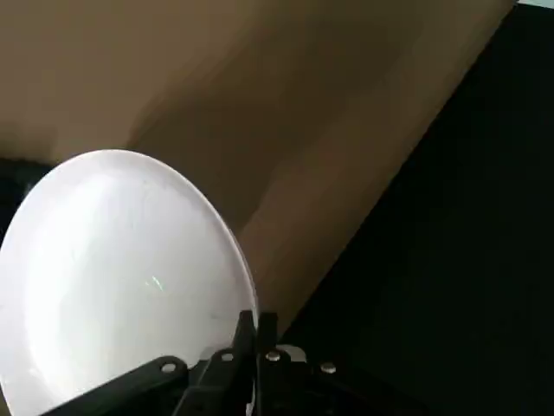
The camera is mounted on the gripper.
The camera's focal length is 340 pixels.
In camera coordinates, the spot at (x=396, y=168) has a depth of 61.6 cm.
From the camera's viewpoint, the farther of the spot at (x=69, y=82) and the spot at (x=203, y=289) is the spot at (x=69, y=82).
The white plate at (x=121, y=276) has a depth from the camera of 18.2 cm.
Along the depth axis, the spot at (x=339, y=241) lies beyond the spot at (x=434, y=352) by 11.0 cm.
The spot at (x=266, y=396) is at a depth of 8.2 cm.
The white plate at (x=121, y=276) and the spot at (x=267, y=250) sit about 37.4 cm from each other.
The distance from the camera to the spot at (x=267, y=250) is 54.8 cm.
